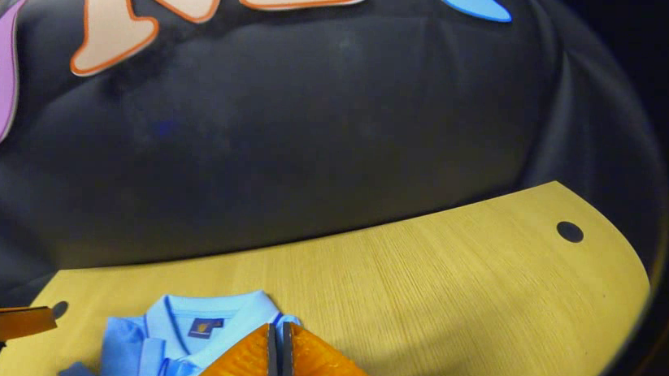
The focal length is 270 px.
How long would a straight line from the shirt at column 139, row 369 to the wooden table at column 448, row 296 be in m?

Approximately 0.332m

Depth of the surface at column 185, row 244 from the viewer in m?

Approximately 0.308m

From the surface at column 328, row 307, how far is the surface at column 148, row 221 in m?

Approximately 0.262m

Tell me how far into the scene the surface at column 384, row 270 sits, measured from the camera. (in m)

Approximately 0.278m

How far is the surface at column 277, row 287 located from the surface at column 149, row 137 in m?

Approximately 0.246m

Is the wooden table at column 448, row 296 more distant from the camera than 0.13m? (Y/N)

Y

Find the distance between the surface at column 148, row 221 and the camera. (in m)

Approximately 0.277m

Tell me the distance from the camera to the shirt at column 139, row 369. (in m)

Approximately 0.142m

